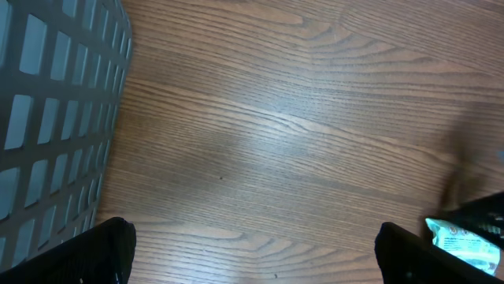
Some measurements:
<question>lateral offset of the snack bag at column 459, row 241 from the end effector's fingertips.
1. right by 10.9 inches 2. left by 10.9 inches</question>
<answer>1</answer>
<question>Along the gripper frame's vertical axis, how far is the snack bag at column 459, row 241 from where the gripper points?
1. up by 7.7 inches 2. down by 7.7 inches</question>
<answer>2</answer>
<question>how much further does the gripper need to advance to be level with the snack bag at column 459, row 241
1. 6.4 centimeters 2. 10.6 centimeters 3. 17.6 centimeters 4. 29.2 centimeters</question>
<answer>3</answer>
